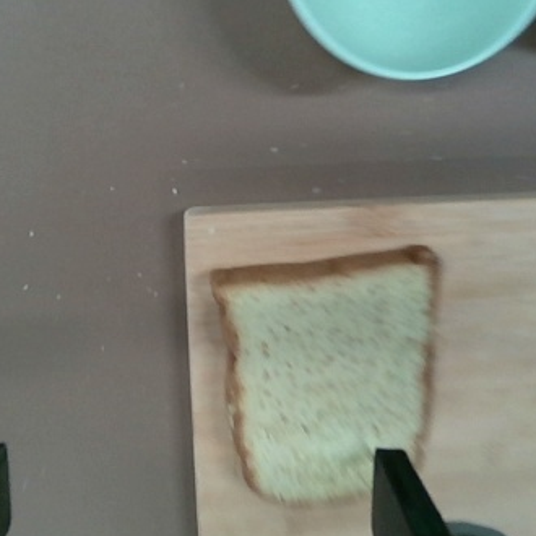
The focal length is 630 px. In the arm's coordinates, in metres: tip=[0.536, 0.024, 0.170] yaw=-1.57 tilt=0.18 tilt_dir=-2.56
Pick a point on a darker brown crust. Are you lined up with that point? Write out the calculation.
Darker brown crust: at (224, 280)
Going straight down, the gripper lands at: (181, 268)
Offset right in the image ≈ 0.022 m
Offset up in the image ≈ -0.005 m
Image right, in the arm's axes = (cos(yaw), sin(yaw)) = (cos(-1.57), sin(-1.57)) = (0.001, -1.000)
Image up, in the arm's axes = (-sin(yaw), cos(yaw)) = (1.000, 0.001)
Move = offset right * image right + offset up * image up = 0.022 * (0.001, -1.000) + (-0.005) * (1.000, 0.001) = (-0.005, -0.022) m
Target = tip + move = (0.536, 0.024) + (-0.005, -0.022) = (0.531, 0.002) m
Length of the move = sqrt((-0.005)^2 + (-0.022)^2) = 0.023 m
Lined up (within 0.02 m)? 0.023 >= 0.02, so no
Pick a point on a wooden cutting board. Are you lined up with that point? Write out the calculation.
Wooden cutting board: at (517, 345)
Going straight down, the gripper lands at: (181, 268)
Offset right in the image ≈ 0.187 m
Offset up in the image ≈ -0.054 m
Image right, in the arm's axes = (cos(yaw), sin(yaw)) = (cos(-1.57), sin(-1.57)) = (0.001, -1.000)
Image up, in the arm's axes = (-sin(yaw), cos(yaw)) = (1.000, 0.001)
Move = offset right * image right + offset up * image up = 0.187 * (0.001, -1.000) + (-0.054) * (1.000, 0.001) = (-0.054, -0.187) m
Target = tip + move = (0.536, 0.024) + (-0.054, -0.187) = (0.482, -0.163) m
Length of the move = sqrt((-0.054)^2 + (-0.187)^2) = 0.195 m
Lined up (within 0.02 m)? 0.195 >= 0.02, so no
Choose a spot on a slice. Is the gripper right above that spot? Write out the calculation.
Slice: at (328, 337)
Going straight down, the gripper lands at: (181, 268)
Offset right in the image ≈ 0.074 m
Offset up in the image ≈ -0.036 m
Image right, in the arm's axes = (cos(yaw), sin(yaw)) = (cos(-1.57), sin(-1.57)) = (0.001, -1.000)
Image up, in the arm's axes = (-sin(yaw), cos(yaw)) = (1.000, 0.001)
Move = offset right * image right + offset up * image up = 0.074 * (0.001, -1.000) + (-0.036) * (1.000, 0.001) = (-0.036, -0.074) m
Target = tip + move = (0.536, 0.024) + (-0.036, -0.074) = (0.500, -0.050) m
Length of the move = sqrt((-0.036)^2 + (-0.074)^2) = 0.082 m
Lined up (within 0.02 m)? 0.082 >= 0.02, so no
